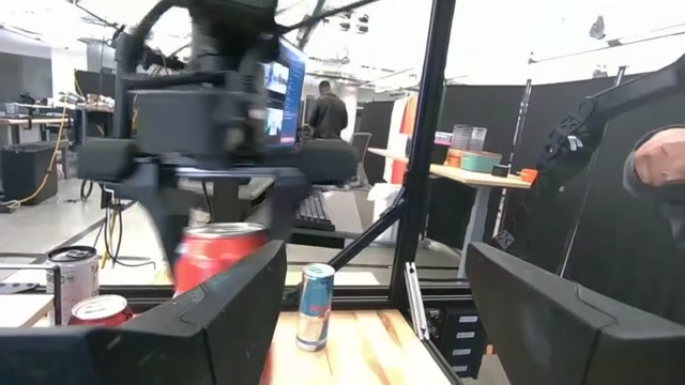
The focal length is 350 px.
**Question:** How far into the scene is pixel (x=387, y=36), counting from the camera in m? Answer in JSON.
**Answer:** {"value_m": 4.97}

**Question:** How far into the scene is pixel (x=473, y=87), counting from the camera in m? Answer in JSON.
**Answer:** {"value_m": 3.24}

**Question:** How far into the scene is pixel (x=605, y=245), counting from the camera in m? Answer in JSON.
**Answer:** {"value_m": 2.18}

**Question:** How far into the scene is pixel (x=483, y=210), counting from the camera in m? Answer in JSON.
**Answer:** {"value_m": 2.31}

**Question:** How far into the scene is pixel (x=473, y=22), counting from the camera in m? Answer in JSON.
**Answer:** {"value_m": 4.23}

